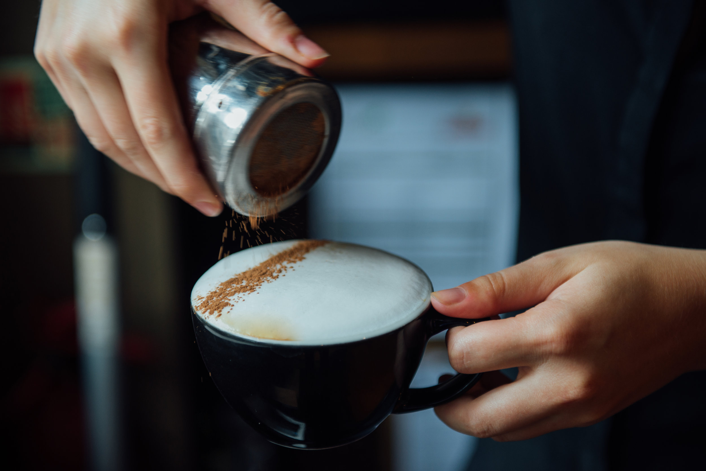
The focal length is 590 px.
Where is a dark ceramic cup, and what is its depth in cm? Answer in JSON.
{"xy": [328, 381], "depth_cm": 24.2}
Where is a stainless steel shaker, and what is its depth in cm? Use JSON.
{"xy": [260, 127], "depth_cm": 25.1}
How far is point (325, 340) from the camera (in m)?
0.236
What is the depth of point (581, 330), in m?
0.248
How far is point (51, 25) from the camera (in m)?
0.282
